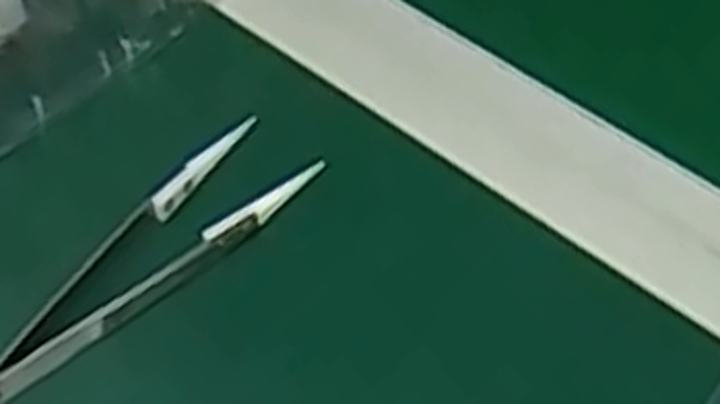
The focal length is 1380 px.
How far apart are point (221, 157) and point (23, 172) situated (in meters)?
0.059

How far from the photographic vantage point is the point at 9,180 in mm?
391

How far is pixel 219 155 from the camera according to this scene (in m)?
0.383

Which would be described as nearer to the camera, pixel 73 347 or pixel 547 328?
pixel 73 347

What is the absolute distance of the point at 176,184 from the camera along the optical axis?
372mm

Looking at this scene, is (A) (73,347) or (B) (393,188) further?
(B) (393,188)

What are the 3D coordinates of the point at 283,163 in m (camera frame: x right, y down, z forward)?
(-0.021, -0.010, 0.378)

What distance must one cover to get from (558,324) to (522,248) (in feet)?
0.083

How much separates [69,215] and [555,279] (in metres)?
0.141

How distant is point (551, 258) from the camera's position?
388 millimetres

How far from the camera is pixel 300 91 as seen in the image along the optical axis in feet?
1.292

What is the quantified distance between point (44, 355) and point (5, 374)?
0.011m

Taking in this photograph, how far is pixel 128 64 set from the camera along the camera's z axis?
1.336ft

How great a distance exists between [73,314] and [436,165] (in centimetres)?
10.8

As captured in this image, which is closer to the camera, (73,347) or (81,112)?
(73,347)

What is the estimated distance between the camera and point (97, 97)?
0.399 metres

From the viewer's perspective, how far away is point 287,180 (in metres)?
0.373

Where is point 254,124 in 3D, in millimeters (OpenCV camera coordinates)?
(-30, -22, 389)

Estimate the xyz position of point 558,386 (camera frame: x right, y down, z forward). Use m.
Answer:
(0.056, 0.053, 0.399)

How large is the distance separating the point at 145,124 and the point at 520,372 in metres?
0.131

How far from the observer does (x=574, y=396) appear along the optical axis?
1.312 feet
